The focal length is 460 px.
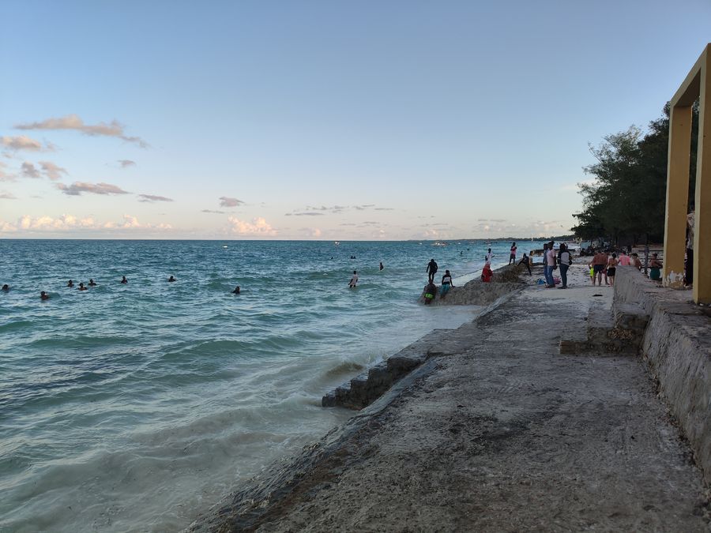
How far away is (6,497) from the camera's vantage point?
507 cm

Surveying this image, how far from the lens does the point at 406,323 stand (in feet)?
55.1

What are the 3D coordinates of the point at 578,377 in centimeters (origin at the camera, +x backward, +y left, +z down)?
(-496, -240, 120)

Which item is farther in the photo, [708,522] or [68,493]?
[68,493]

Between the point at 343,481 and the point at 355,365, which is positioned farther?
the point at 355,365

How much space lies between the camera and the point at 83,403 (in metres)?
8.18

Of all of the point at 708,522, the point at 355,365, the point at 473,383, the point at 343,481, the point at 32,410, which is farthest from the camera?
the point at 355,365

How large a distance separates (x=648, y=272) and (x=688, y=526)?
19.4 m

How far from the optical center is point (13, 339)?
14141 millimetres

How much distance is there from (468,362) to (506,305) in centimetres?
628

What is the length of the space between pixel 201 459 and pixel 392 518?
3.91 meters

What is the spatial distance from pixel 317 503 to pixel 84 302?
24257 mm

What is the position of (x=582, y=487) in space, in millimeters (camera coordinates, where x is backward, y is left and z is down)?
(-2777, -1369, 1333)

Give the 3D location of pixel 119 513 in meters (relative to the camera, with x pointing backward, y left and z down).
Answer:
(-4.66, 2.39, 2.50)

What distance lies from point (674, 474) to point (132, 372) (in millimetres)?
10088

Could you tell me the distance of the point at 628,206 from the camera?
2050 centimetres

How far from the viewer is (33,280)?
36438 millimetres

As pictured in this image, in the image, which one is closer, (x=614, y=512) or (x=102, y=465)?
(x=614, y=512)

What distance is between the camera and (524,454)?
3.23 meters

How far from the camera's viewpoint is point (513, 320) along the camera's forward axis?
9.10 m

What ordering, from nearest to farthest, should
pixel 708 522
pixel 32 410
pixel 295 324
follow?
1. pixel 708 522
2. pixel 32 410
3. pixel 295 324

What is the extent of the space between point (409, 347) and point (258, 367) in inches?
188

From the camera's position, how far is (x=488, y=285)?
20.4 meters
